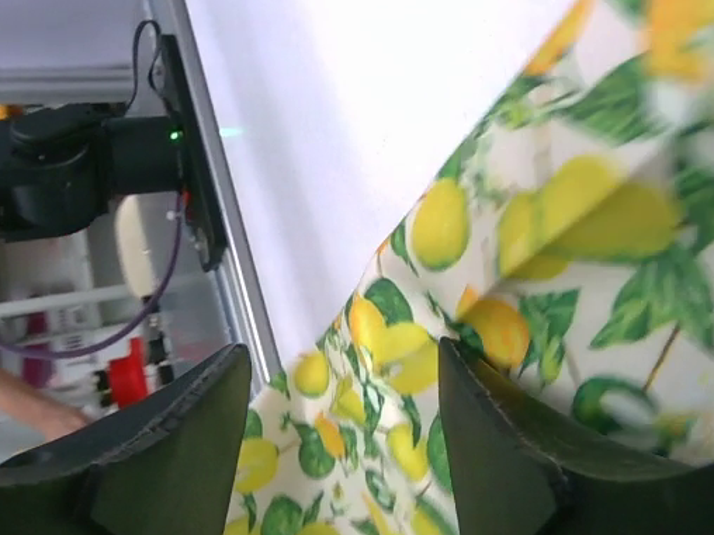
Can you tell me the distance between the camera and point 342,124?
20.9 centimetres

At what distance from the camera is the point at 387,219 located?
0.191 meters

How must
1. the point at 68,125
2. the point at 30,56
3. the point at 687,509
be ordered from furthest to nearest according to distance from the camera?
the point at 30,56, the point at 68,125, the point at 687,509

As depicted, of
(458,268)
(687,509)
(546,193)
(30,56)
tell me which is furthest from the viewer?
(30,56)

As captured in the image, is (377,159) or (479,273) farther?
(377,159)

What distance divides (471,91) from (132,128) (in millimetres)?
358

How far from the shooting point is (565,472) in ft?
0.201

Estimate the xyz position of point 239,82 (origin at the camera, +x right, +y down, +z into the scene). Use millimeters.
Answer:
(-65, -103, 311)

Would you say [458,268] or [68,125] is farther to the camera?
[68,125]

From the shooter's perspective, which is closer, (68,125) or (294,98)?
(294,98)

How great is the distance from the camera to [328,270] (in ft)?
0.801

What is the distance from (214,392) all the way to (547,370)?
6.9 centimetres

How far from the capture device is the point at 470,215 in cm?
12.2

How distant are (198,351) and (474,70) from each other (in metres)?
0.517

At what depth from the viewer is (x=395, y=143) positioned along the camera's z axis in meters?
0.178

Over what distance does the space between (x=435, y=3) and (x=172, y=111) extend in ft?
1.147

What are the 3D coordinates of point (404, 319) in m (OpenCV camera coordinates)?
(0.013, 0.015, 0.156)

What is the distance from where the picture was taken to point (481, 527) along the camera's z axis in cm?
9.6

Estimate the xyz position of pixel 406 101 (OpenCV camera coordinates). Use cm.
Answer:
(1.5, -5.0, 16.9)

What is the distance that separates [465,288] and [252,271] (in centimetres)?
26.5

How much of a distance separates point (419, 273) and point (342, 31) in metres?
0.103

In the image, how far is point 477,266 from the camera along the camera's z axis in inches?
4.84

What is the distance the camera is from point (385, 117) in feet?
0.593
